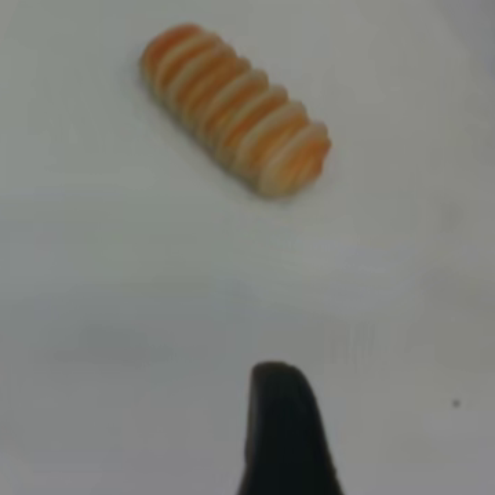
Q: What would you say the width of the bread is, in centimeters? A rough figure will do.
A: Approximately 6 centimetres.
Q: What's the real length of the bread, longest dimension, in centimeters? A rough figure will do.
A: Approximately 14 centimetres.
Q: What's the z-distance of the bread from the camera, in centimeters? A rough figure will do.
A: Approximately 53 centimetres.
